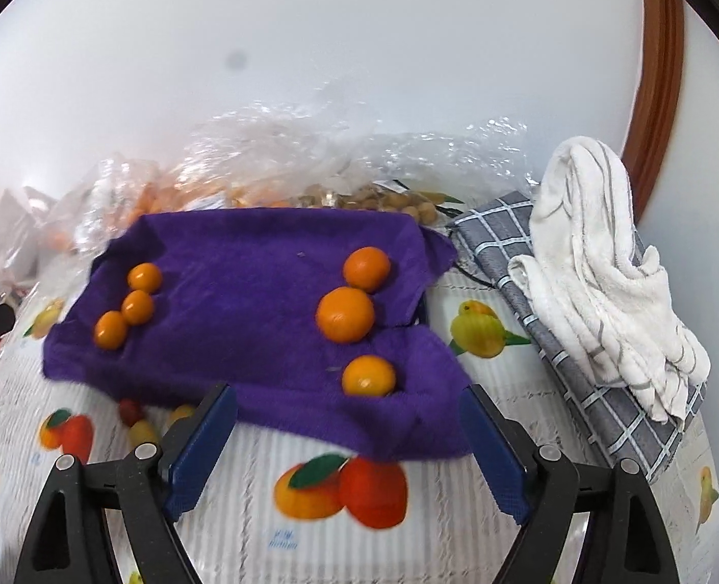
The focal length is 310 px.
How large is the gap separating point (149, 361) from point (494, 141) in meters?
0.389

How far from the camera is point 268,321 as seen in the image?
252 mm

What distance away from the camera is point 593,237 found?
8.16 inches

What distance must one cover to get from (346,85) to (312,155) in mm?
91

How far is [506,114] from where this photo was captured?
1.134ft

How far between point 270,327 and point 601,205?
303mm

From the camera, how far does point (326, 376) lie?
21.9cm

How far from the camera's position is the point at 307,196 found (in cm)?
33.1

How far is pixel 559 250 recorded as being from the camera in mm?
260

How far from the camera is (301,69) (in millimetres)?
313

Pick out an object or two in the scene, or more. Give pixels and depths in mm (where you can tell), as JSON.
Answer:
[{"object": "rumpled purple towel", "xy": [250, 282], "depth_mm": 285}, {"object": "bench", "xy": [392, 566], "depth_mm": 130}, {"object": "folded grey checked cloth", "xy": [614, 413]}, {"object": "heaped white striped towel", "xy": [596, 271], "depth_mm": 200}]

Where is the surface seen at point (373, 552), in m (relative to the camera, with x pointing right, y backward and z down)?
(0.010, -0.137, 0.152)

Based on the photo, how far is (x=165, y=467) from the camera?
0.193 ft

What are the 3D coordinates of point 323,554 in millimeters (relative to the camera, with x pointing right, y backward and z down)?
(-20, -135, 153)

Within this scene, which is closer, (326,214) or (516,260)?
(516,260)

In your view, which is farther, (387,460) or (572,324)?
(572,324)

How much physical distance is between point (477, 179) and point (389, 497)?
1.005 ft

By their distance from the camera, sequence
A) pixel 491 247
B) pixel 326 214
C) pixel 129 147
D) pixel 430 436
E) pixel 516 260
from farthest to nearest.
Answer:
pixel 129 147 → pixel 326 214 → pixel 491 247 → pixel 516 260 → pixel 430 436
